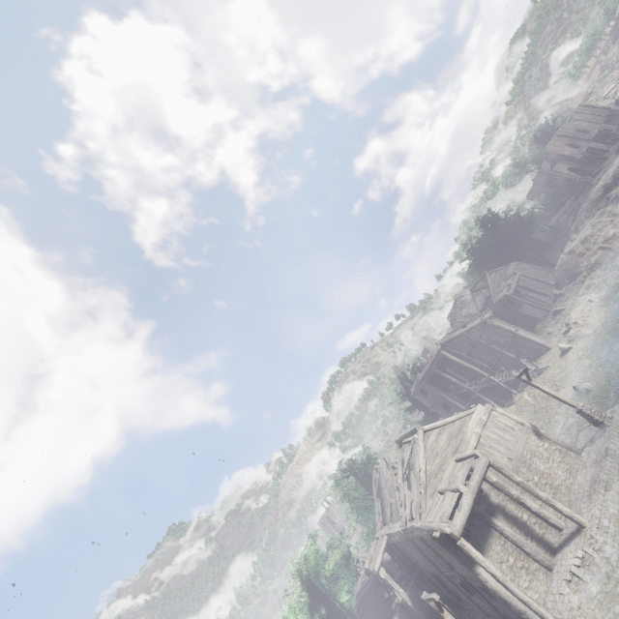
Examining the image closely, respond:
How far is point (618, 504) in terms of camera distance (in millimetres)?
15047

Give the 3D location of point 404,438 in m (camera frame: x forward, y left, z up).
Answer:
(22.47, -6.92, -9.37)

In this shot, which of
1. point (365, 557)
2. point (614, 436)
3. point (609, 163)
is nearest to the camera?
point (614, 436)

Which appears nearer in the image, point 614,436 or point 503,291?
point 614,436

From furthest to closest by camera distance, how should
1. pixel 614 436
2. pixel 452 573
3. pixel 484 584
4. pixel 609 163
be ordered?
pixel 609 163
pixel 452 573
pixel 614 436
pixel 484 584

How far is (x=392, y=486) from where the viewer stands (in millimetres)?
25078

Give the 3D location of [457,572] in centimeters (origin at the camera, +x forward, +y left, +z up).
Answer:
(1744, -836, -1479)

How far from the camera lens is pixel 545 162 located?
3108 inches

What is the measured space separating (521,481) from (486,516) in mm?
2803

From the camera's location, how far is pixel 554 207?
222 feet

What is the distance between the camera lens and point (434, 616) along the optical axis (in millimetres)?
22406

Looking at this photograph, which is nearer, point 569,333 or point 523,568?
point 523,568

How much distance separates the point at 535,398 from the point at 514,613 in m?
18.9

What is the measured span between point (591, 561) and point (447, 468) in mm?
6827

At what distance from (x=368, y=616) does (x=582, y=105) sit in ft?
368

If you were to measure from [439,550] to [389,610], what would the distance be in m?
26.4

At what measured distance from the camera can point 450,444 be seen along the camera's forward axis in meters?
20.0

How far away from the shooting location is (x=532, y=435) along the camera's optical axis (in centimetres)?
2016

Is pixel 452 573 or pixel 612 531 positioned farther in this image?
pixel 452 573

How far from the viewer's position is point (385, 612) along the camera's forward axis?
116 feet

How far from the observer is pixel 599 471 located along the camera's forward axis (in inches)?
653

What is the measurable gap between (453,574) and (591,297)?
28.6 m

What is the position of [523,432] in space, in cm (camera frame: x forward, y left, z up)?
(2023, -1401, -806)
